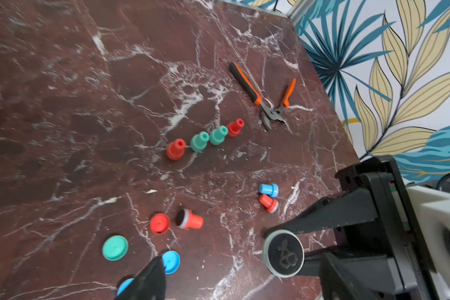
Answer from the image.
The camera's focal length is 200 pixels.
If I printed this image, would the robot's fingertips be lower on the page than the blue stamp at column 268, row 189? yes
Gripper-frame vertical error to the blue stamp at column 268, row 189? 0.164 m down
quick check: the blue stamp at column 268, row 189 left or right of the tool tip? right
